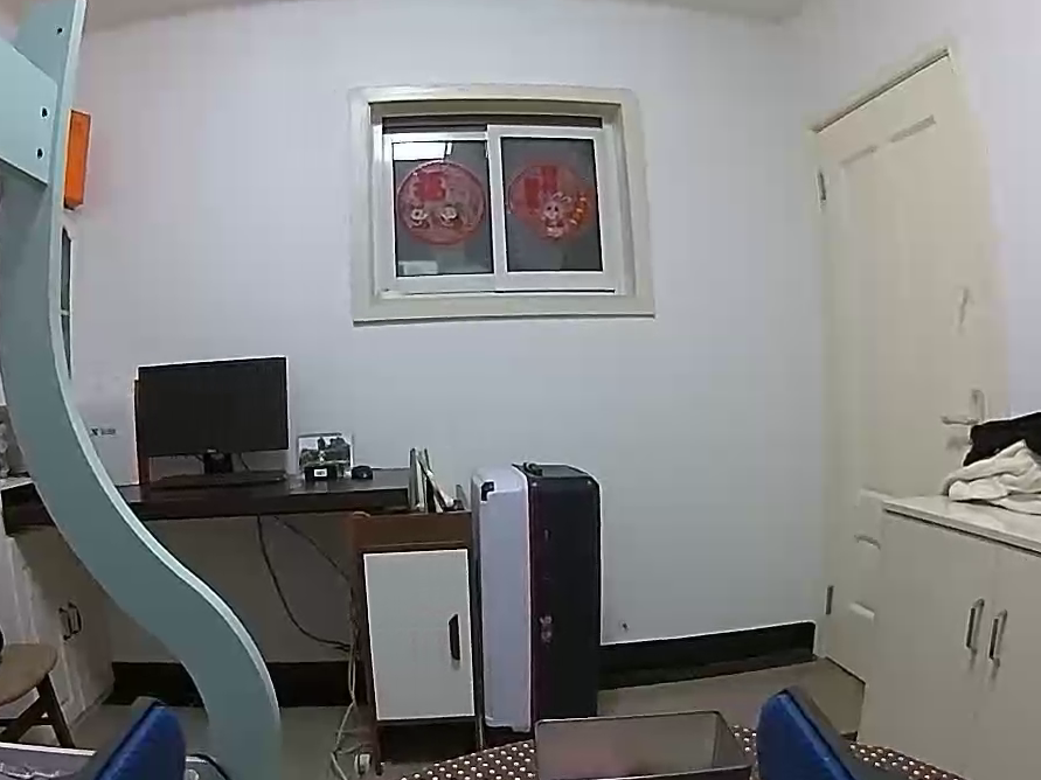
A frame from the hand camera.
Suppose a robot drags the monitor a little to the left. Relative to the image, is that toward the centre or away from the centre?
away from the centre
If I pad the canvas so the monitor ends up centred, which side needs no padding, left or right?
right
